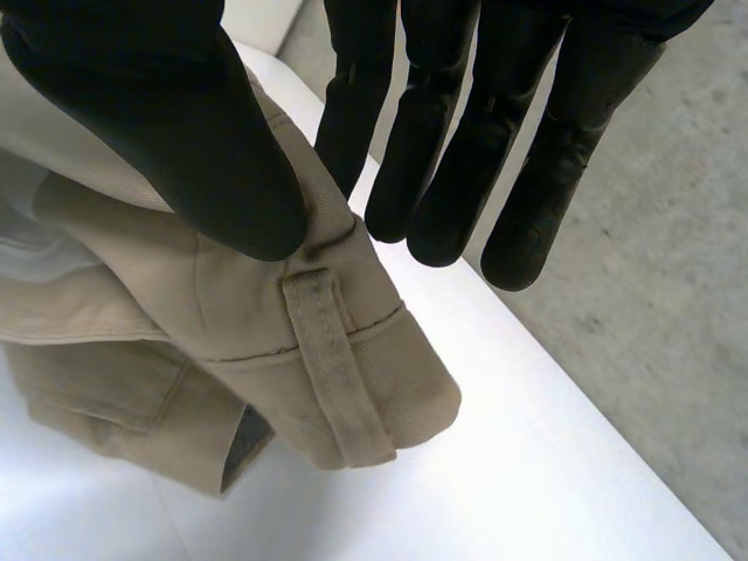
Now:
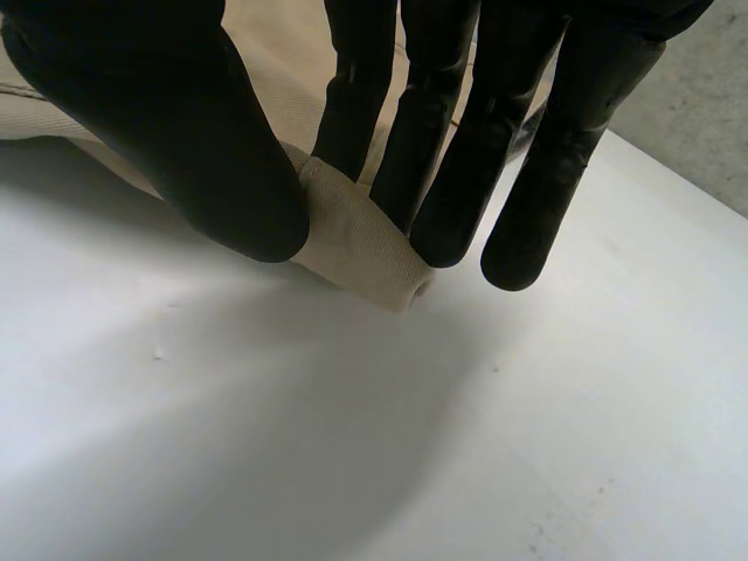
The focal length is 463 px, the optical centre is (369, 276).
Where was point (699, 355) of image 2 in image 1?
[434, 534]
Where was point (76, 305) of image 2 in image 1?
out of view
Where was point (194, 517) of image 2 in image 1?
out of view
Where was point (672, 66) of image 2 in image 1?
hidden
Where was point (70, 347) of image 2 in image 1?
out of view
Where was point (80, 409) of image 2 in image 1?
out of view
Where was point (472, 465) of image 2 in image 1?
out of view
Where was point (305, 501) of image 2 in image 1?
out of view
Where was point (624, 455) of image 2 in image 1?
out of view
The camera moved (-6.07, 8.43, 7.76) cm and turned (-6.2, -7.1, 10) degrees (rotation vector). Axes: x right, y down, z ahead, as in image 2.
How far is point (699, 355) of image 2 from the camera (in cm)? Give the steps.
In image 1: (434, 534)
Lens distortion: small
Corrected for the turn = (434, 534) rotated by (6.2, 7.1, -10) degrees = (528, 459)
Shift in x = 528 - 699 = -171 px
Pixels from centre = 528 - 369 = 159 px
Depth = (focal length × move right - pixels from centre × move ahead) / shift = (463 × (-6.07) - 159 × 7.76) / (-171) = (-2810.41 - 1233.84) / (-171) = -4044.25 / (-171) = 23.7 cm
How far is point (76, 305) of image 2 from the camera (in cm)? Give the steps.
In image 1: out of view, so can't triangulate
Estimated depth ≈ 12.5 cm
